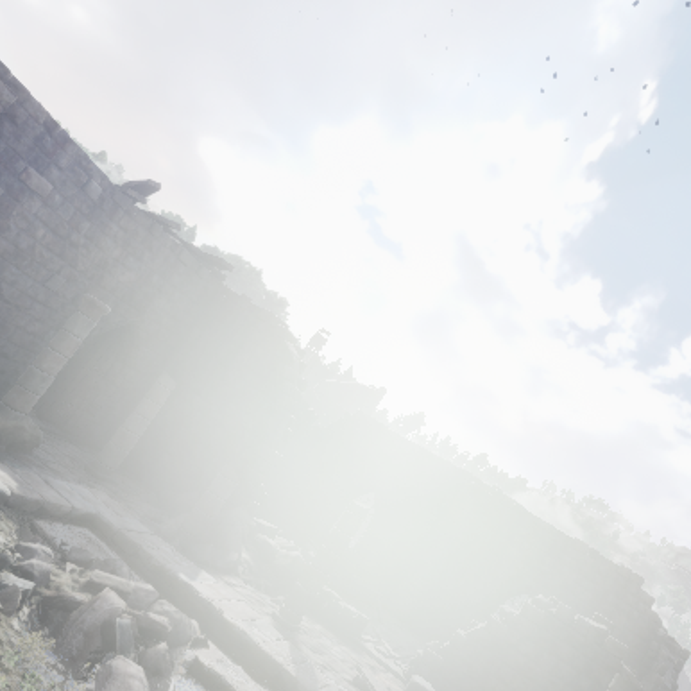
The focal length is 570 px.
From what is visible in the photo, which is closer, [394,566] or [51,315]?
[51,315]

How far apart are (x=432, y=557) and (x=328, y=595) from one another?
923 cm

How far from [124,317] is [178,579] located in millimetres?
9811

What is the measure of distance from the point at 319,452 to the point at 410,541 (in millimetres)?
6357

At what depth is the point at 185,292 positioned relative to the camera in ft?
66.2

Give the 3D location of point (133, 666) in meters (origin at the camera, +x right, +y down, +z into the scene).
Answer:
(-2.77, 4.28, 7.62)

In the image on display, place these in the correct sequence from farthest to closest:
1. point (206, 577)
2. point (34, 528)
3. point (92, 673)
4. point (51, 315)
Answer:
point (51, 315) > point (206, 577) > point (34, 528) > point (92, 673)

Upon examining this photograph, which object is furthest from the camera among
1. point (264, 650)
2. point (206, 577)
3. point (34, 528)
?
point (206, 577)

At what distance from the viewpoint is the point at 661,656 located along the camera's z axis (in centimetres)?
1902

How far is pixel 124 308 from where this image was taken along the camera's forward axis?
18.6 metres

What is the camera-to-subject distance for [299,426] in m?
29.2

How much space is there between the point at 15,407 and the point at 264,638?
7.54 metres

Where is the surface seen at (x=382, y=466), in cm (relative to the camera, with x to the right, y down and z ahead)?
(182, 584, 2679)

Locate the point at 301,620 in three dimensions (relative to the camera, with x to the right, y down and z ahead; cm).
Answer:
(-101, 656, 1327)

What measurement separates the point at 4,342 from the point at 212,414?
235 inches

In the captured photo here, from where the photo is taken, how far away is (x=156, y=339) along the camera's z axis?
20.0 metres

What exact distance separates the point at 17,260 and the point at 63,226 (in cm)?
141

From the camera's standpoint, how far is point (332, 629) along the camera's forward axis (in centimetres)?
1516

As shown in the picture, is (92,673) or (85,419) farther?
(85,419)

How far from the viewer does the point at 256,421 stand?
18806 mm

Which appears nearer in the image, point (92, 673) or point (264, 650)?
point (92, 673)

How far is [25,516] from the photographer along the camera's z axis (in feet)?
35.9

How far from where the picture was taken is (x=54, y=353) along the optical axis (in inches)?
542
